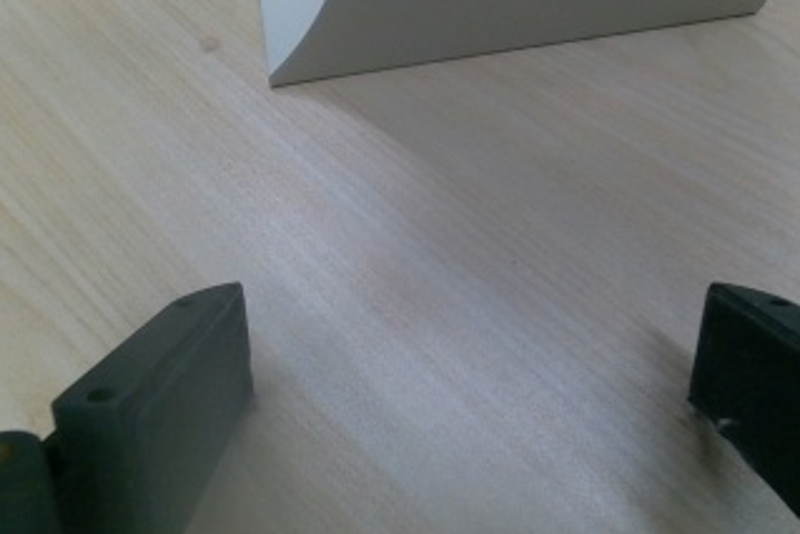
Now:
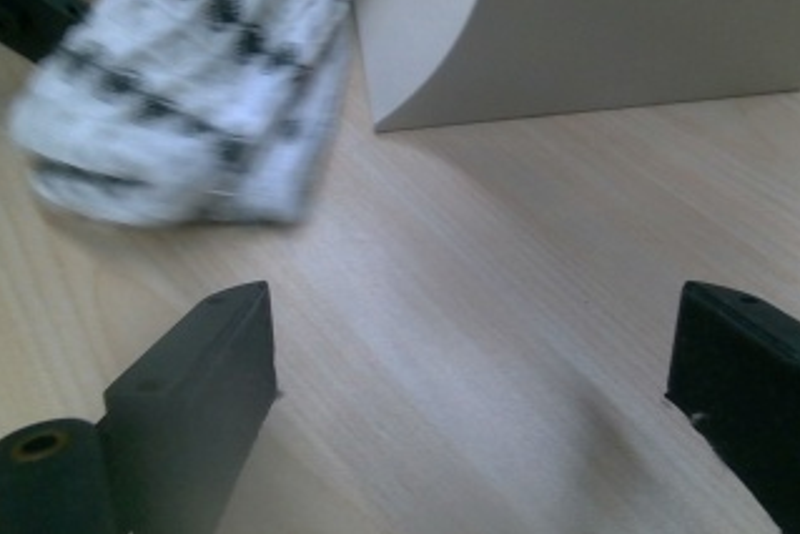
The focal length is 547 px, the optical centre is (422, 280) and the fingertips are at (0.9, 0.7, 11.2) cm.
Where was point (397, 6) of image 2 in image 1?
out of view
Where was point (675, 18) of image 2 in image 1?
out of view
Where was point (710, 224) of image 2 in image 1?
[658, 166]
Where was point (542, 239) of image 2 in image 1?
[463, 194]
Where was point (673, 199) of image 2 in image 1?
[614, 141]
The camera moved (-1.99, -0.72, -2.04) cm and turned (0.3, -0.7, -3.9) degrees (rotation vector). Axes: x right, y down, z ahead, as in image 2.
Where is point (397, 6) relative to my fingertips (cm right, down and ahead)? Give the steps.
Match in image 1: out of view, so can't triangulate
Depth by eye: about 16.1 cm
Right of the camera = (x - centre x) * depth / focal length = (397 - 422) * 16.1 / 547 = -0.7 cm
Down from the camera = (y - centre y) * depth / focal length = (6 - 280) * 16.1 / 547 = -8.1 cm
Offset = (right, down, depth) - fingertips = (-0.7, -8.1, 16.1) - (0.9, 0.7, 11.2) = (-1.6, -8.8, 4.9) cm
Is that point where the fingertips would close? no
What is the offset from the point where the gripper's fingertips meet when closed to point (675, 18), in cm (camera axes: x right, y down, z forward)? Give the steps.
Match in image 1: out of view, so can't triangulate
Depth by eye: about 14.1 cm
Right of the camera = (x - centre x) * depth / focal length = (675 - 422) * 14.1 / 547 = 6.5 cm
Down from the camera = (y - centre y) * depth / focal length = (18 - 280) * 14.1 / 547 = -6.8 cm
Offset = (right, down, depth) - fingertips = (6.5, -6.8, 14.1) - (0.9, 0.7, 11.2) = (5.6, -7.5, 2.9) cm
Is that point where the fingertips would close? no
